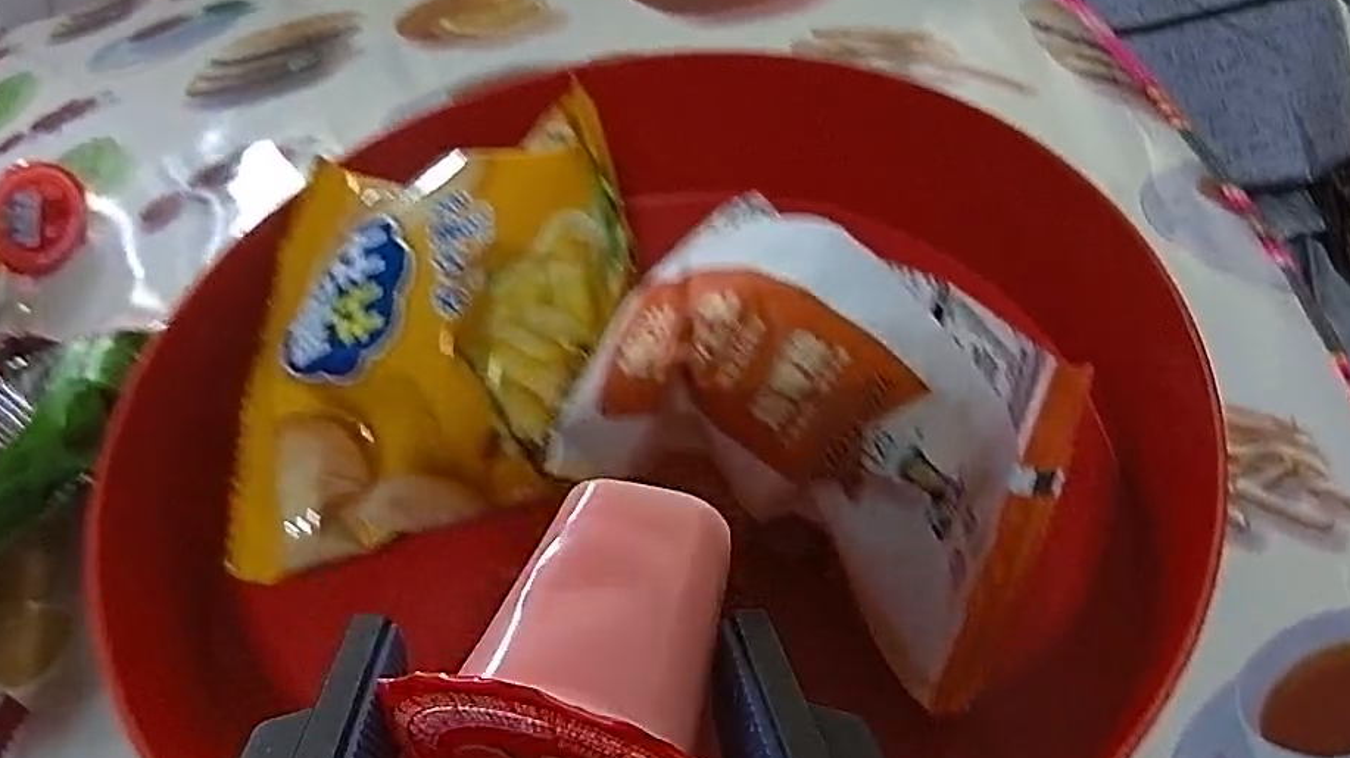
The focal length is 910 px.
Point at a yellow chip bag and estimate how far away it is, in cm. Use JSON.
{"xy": [437, 314], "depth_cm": 17.2}
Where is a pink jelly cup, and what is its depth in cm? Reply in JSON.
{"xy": [569, 726], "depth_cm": 9.1}
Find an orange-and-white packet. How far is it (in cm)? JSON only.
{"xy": [847, 387], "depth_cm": 13.7}
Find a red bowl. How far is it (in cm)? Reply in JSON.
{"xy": [944, 187], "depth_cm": 21.0}
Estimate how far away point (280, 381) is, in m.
0.190
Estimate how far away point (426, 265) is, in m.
0.176
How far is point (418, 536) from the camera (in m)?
0.193
